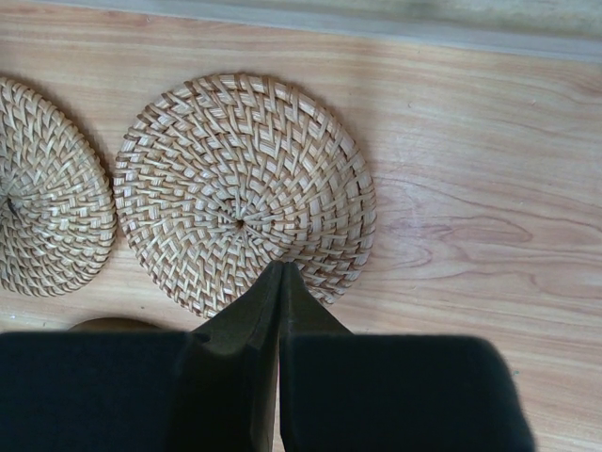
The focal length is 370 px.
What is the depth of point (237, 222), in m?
0.148
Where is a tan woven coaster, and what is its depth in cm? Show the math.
Position in the image: (239, 174)
Edge pixels: (117, 206), (371, 178)
Apparent size = sqrt((371 - 117)^2 + (206 - 178)^2) = 256 px
Physical size ≈ 10.4 cm
Distance = focal length * physical size / apparent size = 370 * 10.4 / 256 = 15.0 cm
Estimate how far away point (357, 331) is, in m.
0.165
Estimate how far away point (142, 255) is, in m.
0.160
